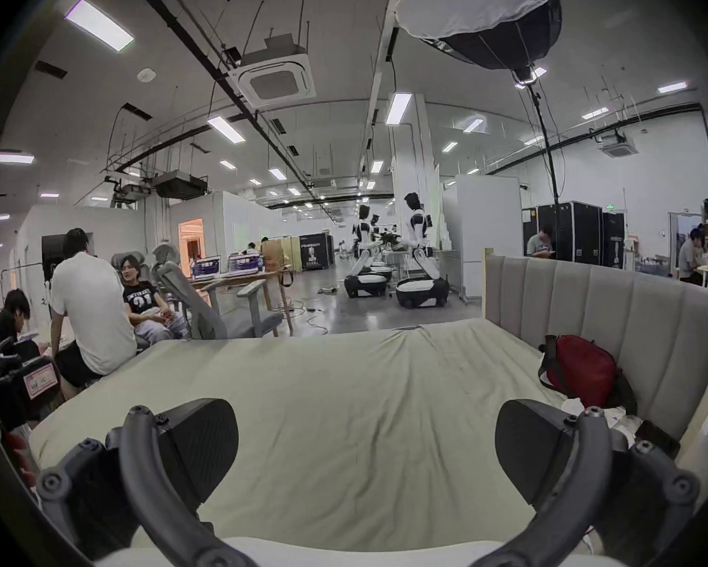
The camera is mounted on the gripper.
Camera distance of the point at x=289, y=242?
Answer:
roughly 24.9 ft
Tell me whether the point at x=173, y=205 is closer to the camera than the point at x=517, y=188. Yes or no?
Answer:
no
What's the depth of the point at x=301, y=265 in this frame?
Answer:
roughly 25.0 ft
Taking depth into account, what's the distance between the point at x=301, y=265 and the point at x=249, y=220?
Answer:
roughly 8.3 ft
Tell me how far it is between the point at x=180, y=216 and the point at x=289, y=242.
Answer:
roughly 12.9 ft
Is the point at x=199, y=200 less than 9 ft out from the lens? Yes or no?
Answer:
no
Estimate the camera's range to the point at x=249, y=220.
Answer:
roughly 24.5 ft
